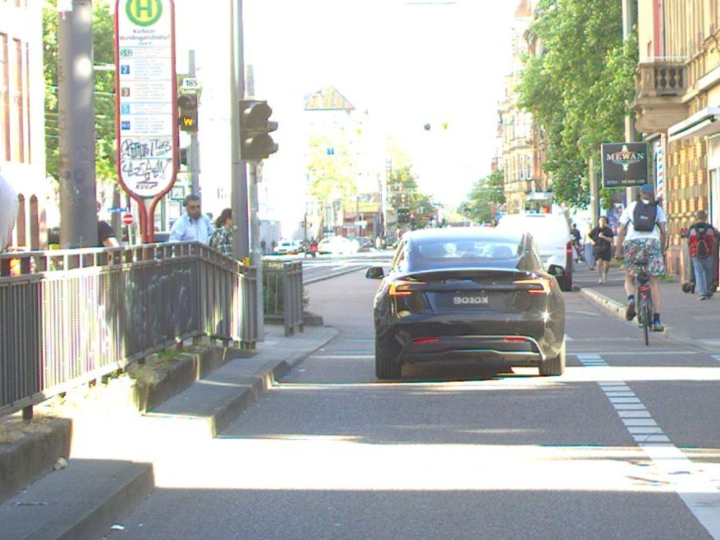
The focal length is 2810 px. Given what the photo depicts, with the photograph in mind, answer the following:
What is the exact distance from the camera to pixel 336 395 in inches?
966

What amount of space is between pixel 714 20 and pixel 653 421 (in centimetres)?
4545

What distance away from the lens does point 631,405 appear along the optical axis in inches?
915

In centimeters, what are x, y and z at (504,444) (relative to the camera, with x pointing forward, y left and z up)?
(1977, -102, -122)

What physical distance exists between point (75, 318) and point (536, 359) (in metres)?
9.91

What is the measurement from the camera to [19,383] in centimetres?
1486

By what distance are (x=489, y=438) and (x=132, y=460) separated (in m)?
4.15

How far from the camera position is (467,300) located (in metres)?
26.0

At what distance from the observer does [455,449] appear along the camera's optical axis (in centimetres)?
1932

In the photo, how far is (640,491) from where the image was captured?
640 inches

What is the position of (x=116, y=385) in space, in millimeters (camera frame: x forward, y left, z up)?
(18786, 1614, -763)

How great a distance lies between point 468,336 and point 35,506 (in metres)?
12.4

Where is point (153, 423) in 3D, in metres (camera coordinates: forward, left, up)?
(19.20, 1.39, -1.03)

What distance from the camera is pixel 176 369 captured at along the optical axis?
21349mm

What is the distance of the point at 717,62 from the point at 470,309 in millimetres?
39467

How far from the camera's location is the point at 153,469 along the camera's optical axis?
52.9 ft

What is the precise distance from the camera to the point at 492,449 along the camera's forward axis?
1929cm

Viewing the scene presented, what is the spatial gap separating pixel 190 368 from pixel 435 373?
638cm
